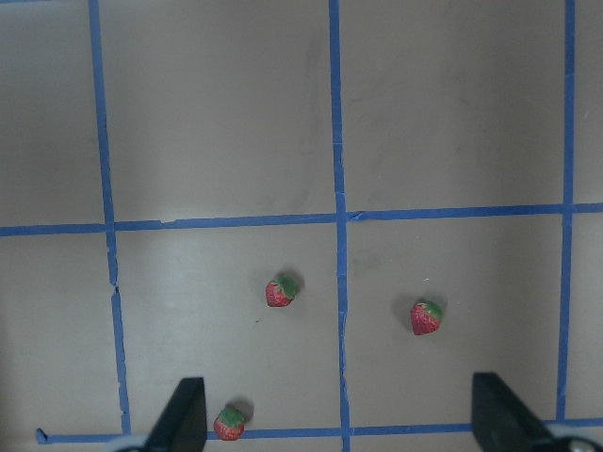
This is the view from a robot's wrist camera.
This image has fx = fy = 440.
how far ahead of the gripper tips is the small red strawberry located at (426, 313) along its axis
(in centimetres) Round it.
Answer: About 28 cm.
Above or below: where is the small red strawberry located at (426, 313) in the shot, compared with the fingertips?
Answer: Above.
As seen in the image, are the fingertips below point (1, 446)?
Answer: No.
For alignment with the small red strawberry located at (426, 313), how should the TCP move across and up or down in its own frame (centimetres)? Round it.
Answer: Right: 11 cm / down: 6 cm.
